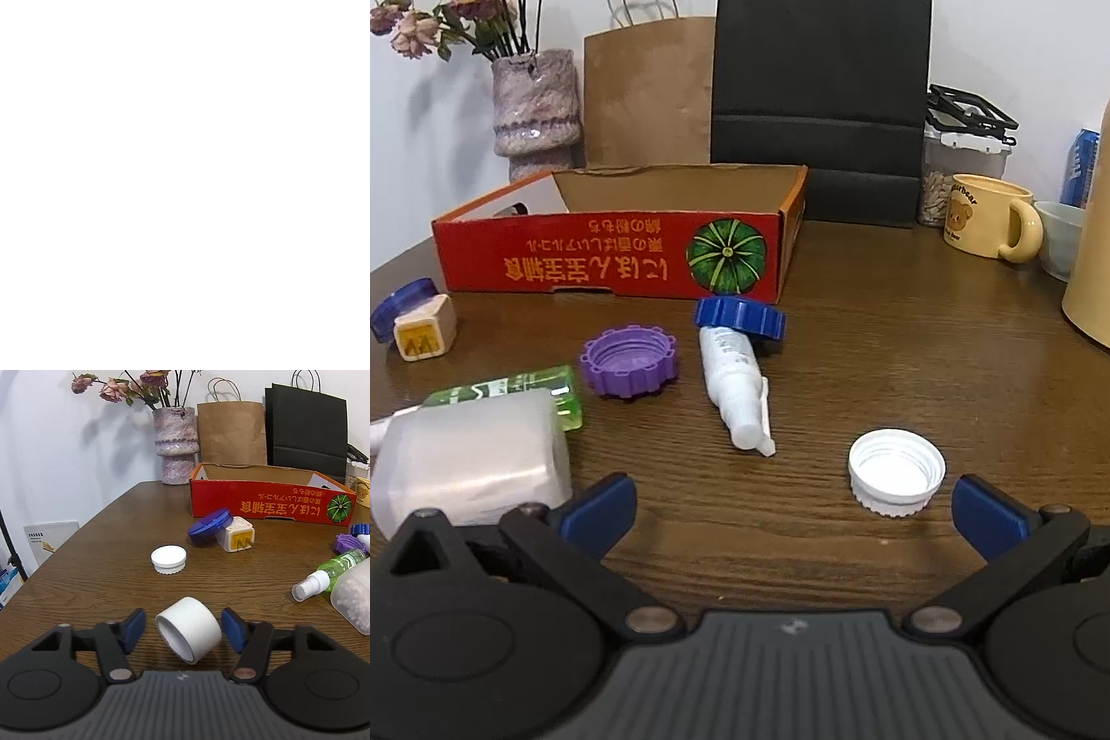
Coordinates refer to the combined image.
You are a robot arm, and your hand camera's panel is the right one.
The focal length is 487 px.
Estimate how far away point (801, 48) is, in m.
0.476
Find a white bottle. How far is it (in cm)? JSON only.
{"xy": [736, 378], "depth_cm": 23.2}
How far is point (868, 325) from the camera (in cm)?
33.7
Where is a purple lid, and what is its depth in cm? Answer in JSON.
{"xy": [630, 361], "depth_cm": 26.1}
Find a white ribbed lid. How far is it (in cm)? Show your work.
Location: (896, 473)
Edge pixels: (847, 453), (937, 491)
Size in the image = sqrt((937 - 847)^2 + (491 - 453)^2) = 98 px
Physical size: about 4.1 cm
Depth = focal length * physical size / size in the image = 487 * 4.1 / 98 = 20.4 cm
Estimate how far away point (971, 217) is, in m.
0.481
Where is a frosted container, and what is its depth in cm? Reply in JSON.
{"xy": [469, 466], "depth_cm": 15.1}
